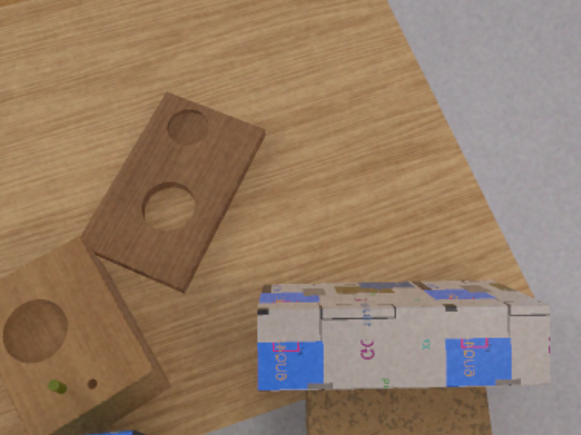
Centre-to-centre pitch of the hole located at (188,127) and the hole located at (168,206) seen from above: 5.5 cm
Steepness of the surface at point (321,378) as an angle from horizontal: 24 degrees
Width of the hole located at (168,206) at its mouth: 3.2 cm
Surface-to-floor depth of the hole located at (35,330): 1.0 cm
